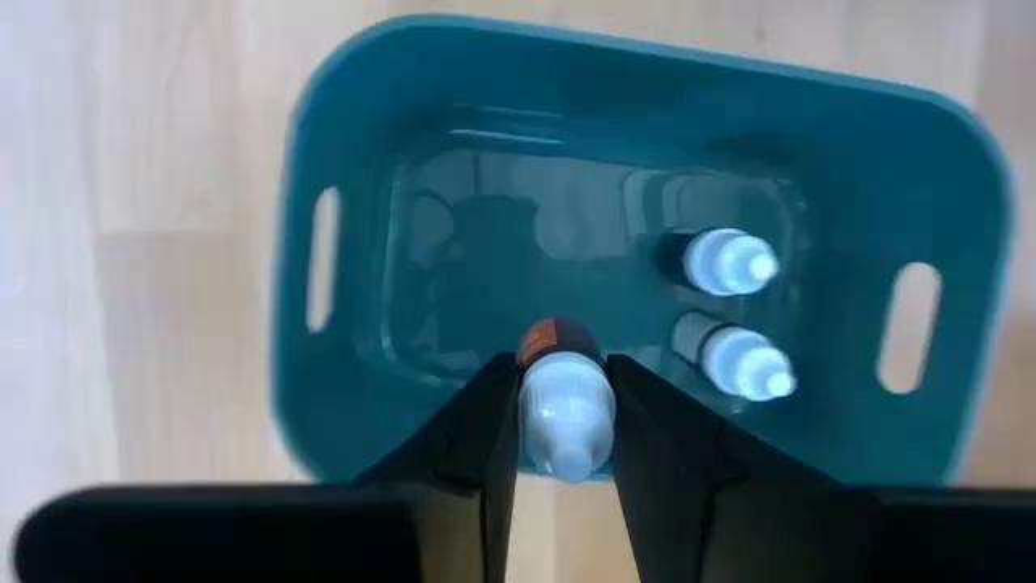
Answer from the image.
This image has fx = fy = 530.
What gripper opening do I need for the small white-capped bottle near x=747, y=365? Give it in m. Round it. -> around 0.02 m
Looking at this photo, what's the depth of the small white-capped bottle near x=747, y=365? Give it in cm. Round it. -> around 13 cm
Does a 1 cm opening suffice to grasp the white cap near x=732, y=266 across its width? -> no
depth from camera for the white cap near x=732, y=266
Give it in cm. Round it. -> around 13 cm
